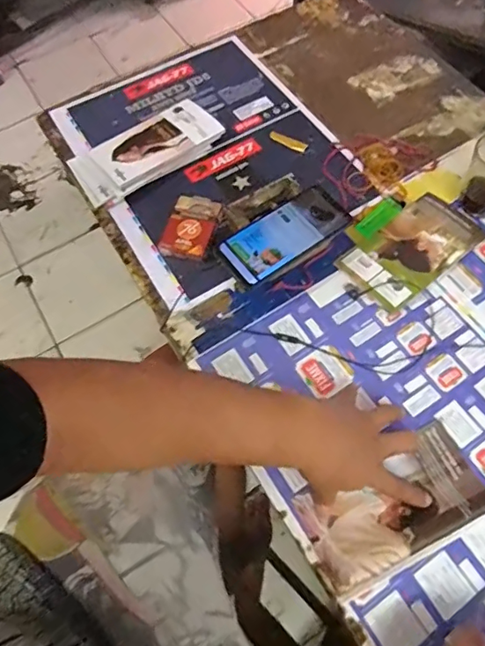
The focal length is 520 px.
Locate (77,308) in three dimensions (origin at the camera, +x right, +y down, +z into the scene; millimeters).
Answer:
(-465, -48, 1502)

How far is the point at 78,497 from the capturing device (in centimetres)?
53.1

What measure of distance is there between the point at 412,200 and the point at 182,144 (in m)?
0.33

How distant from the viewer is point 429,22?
1.08 meters

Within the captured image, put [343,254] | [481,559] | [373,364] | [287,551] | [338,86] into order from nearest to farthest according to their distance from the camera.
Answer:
[481,559], [373,364], [343,254], [338,86], [287,551]

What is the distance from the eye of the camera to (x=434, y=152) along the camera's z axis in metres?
0.72

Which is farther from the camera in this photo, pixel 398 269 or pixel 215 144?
pixel 215 144

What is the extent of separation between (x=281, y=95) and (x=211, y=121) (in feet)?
0.47

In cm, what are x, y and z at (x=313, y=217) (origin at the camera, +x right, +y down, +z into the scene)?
(8.7, -12.9, 61.6)

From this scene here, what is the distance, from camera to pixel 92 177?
2.349 ft

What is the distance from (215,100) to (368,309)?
1.397 feet

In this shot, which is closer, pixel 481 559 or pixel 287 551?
pixel 481 559

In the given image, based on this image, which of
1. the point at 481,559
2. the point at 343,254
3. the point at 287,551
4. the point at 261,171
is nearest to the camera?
the point at 481,559

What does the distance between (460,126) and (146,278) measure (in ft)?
1.69

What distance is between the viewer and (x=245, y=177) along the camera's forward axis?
0.72 m

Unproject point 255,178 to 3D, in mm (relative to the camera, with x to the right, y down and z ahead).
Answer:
(19, -208, 725)

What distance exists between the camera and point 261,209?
25.53 inches

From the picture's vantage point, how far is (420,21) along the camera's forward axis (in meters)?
1.13

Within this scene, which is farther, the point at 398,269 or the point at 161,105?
the point at 161,105

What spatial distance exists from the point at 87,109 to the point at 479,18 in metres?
0.83

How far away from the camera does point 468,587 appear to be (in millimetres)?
495

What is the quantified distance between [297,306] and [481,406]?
0.23m

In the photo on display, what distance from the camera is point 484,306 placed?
0.61 metres
